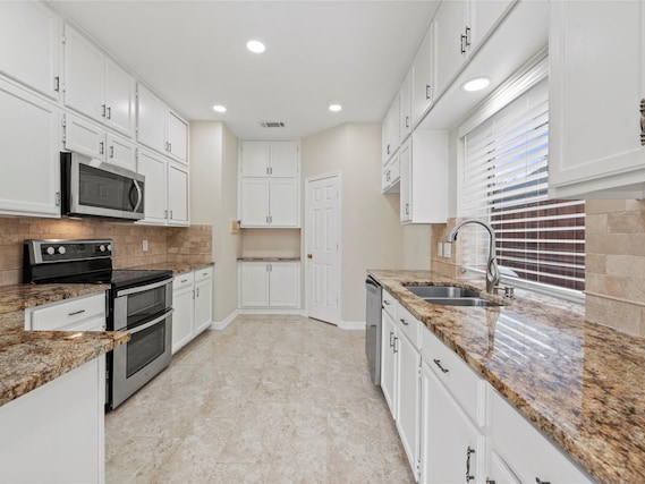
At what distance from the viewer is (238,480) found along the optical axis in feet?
5.18

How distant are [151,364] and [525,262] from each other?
2820 mm

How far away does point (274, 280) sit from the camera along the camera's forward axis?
475 cm

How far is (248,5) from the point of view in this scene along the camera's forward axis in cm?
203

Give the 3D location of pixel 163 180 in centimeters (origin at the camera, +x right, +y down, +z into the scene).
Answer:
(-171, -66, 341)

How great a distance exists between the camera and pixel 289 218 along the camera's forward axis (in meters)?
4.80

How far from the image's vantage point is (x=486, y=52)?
1.43m

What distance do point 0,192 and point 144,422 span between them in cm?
160

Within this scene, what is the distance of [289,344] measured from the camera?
11.5ft

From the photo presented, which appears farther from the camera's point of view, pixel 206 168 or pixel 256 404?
pixel 206 168

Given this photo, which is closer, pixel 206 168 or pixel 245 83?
pixel 245 83

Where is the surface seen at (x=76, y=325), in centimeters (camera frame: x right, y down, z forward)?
(-145, 49, 186)

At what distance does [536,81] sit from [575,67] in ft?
2.71

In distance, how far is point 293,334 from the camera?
12.6 ft

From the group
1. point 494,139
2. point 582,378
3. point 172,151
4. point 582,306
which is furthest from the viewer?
point 172,151

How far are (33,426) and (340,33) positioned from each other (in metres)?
2.64

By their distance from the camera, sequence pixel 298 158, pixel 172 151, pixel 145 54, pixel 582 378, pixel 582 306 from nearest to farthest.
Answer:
1. pixel 582 378
2. pixel 582 306
3. pixel 145 54
4. pixel 172 151
5. pixel 298 158

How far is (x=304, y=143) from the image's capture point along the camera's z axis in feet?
15.4

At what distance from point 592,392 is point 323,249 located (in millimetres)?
3769

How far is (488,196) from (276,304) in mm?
3434

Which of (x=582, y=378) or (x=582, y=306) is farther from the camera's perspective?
(x=582, y=306)

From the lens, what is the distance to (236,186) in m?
4.69

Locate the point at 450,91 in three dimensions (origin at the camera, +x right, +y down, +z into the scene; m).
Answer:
(0.75, -0.88, 1.82)
